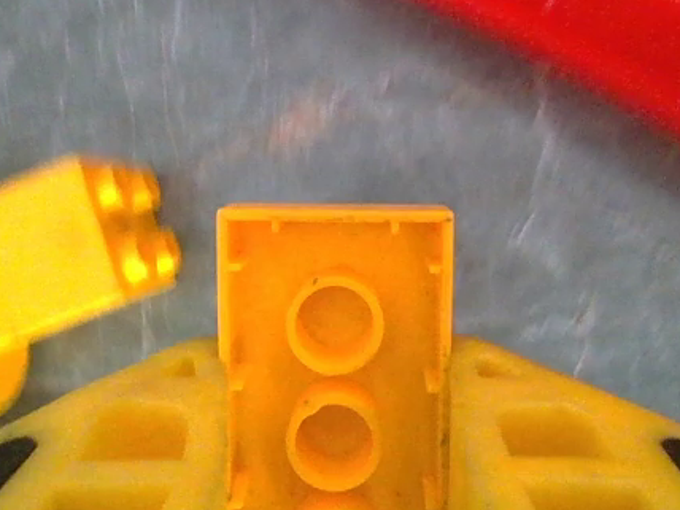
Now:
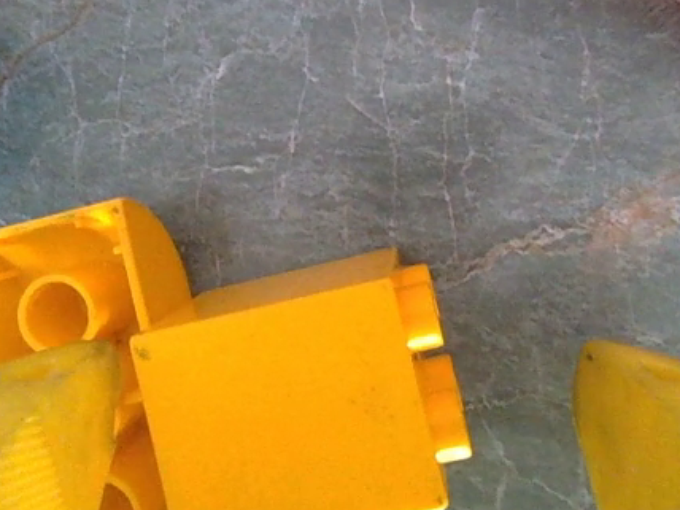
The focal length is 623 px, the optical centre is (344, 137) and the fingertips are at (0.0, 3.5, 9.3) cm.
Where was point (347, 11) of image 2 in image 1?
[91, 10]
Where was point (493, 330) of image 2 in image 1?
[208, 212]
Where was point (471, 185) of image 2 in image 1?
[184, 116]
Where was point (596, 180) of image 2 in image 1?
[268, 98]
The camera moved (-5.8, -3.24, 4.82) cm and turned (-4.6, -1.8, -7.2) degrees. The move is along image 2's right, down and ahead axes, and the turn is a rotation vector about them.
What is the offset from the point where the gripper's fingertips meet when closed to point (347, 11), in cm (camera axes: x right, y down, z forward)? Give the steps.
Match in image 1: (91, 10)
Lens distortion: small
Corrected for the turn = (91, 10) rotated by (4.6, 1.8, 7.2) degrees = (129, -71)
Shift in x = 129 - 347 = -218 px
Pixels from centre = 129 - 344 = -215 px
Depth = (focal length * move right - pixels from centre * move ahead) / shift = (623 * (-5.8) - (-215) * 4.82) / (-218) = (-3613.4 - (-1036.3)) / (-218) = -2577.1 / (-218) = 11.8 cm
Right of the camera = (x - centre x) * depth / focal length = (347 - 344) * 11.8 / 623 = 0.1 cm
Down from the camera = (y - centre y) * depth / focal length = (11 - 137) * 11.8 / 623 = -2.4 cm
From the fingertips = (right, down, depth) - fingertips = (0.1, -2.4, 11.8) - (0.0, 3.5, 9.3) = (0.1, -5.9, 2.5) cm
If I closed now, would that point be between the fingertips? no
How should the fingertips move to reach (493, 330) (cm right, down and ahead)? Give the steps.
Match in image 1: (208, 212)
Lens distortion: small
Corrected for the turn = (208, 212) rotated by (4.6, 1.8, 7.2) degrees = (224, 145)
Shift in x = 224 - 493 = -269 px
Pixels from centre = 224 - 344 = -120 px
Depth = (focal length * move right - pixels from centre * move ahead) / shift = (623 * (-5.8) - (-120) * 4.82) / (-269) = (-3613.4 - (-578.4)) / (-269) = -3035 / (-269) = 11.3 cm
Right of the camera = (x - centre x) * depth / focal length = (493 - 344) * 11.3 / 623 = 2.7 cm
Down from the camera = (y - centre y) * depth / focal length = (330 - 137) * 11.3 / 623 = 3.5 cm
From the fingertips = (right, down, depth) - fingertips = (2.7, 3.5, 11.3) - (0.0, 3.5, 9.3) = (2.7, 0.0, 2.0) cm
If I closed now, would that point be between the fingertips? no
